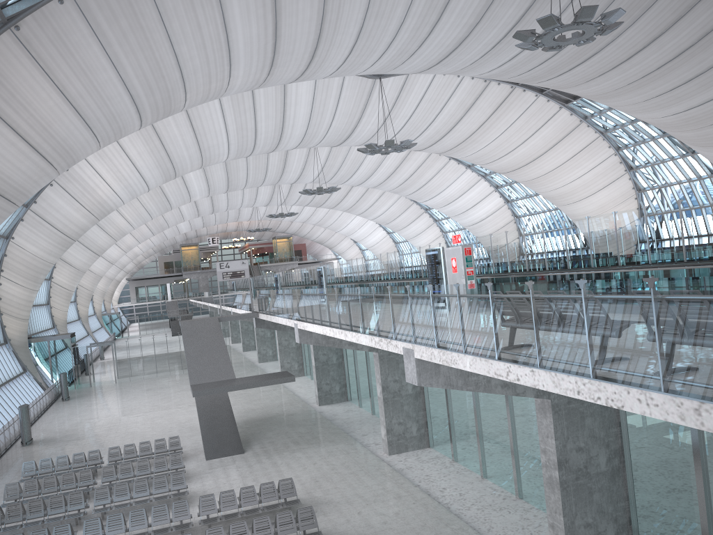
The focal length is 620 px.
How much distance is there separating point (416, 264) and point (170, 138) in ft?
70.5

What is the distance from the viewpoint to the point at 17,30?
1939 cm

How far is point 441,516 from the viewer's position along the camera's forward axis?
616 inches

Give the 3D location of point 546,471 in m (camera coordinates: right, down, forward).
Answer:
(3.82, 4.11, 12.42)

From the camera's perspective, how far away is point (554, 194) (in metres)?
55.2

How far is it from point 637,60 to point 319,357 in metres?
22.8

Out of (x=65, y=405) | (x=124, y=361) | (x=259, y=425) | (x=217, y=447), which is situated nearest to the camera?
(x=217, y=447)

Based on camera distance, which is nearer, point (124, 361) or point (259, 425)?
point (259, 425)

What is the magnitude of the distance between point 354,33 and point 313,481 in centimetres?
1873

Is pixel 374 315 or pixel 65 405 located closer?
pixel 374 315

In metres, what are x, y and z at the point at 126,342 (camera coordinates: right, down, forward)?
(-17.38, 5.65, 46.64)

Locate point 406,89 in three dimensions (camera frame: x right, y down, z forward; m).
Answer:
(3.49, -12.46, 43.26)

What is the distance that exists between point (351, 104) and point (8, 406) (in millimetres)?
28286

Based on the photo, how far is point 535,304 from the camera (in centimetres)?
741

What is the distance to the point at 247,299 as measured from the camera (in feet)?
105

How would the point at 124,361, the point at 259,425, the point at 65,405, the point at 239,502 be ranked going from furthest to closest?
the point at 124,361 > the point at 65,405 > the point at 259,425 > the point at 239,502

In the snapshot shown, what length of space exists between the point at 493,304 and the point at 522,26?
25025 millimetres

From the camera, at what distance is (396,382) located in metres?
21.7

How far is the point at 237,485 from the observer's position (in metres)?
19.7

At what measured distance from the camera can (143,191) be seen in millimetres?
44210

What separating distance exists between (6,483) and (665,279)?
80.7ft

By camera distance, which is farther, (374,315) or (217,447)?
(217,447)

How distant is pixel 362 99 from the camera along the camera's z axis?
4325cm
